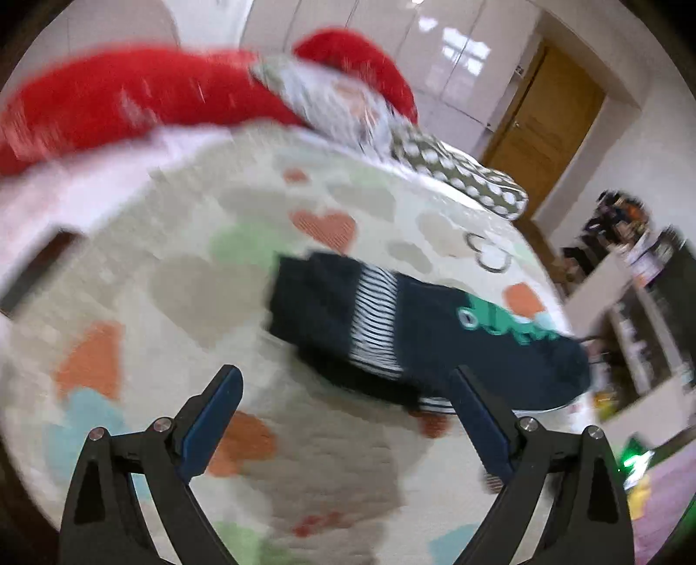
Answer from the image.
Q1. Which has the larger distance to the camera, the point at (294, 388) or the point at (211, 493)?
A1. the point at (294, 388)

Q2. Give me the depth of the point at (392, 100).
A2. 72.2 centimetres

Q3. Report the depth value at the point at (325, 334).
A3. 20.8 centimetres

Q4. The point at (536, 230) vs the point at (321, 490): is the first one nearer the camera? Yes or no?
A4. no

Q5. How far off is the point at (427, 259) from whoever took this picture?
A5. 37.8 centimetres

